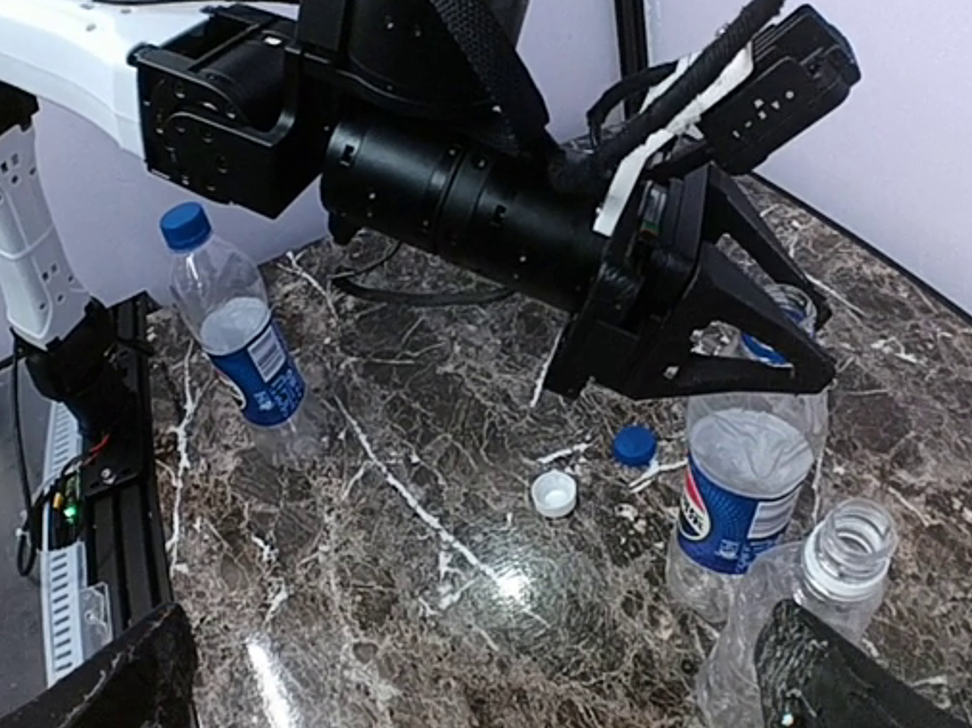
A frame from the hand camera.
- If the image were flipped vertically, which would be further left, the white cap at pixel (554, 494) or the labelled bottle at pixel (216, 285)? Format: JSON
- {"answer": "the labelled bottle"}
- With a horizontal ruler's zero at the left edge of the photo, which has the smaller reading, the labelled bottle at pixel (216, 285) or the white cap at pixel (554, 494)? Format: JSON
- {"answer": "the labelled bottle"}
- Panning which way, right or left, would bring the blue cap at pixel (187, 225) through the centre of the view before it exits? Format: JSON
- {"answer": "left"}
